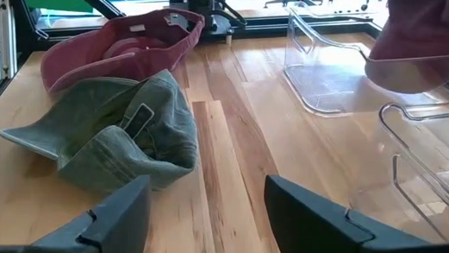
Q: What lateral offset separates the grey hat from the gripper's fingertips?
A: Left 3.0 inches
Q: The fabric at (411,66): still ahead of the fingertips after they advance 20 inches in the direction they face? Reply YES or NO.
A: NO
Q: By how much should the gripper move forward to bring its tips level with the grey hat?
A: 5.8 inches
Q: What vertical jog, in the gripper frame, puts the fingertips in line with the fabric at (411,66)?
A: Up 0.7 inches
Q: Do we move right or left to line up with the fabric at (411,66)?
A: Right
